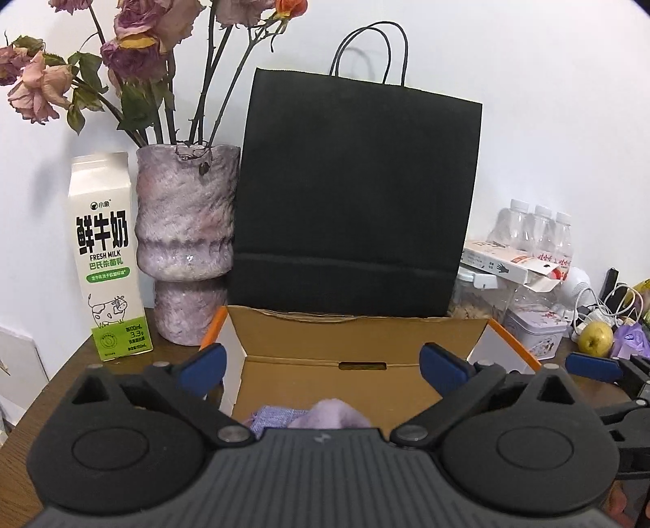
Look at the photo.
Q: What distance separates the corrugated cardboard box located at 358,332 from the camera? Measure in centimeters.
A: Depth: 33.6 cm.
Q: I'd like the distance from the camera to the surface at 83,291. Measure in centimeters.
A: About 24.9 cm.
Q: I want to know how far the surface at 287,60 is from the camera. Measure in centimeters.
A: 34.1 cm from the camera.
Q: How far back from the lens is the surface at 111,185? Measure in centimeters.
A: I'd say 24.4 cm.
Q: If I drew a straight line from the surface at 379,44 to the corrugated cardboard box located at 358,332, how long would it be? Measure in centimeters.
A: The distance is about 39.5 cm.
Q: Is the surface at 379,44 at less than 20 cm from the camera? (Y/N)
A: N
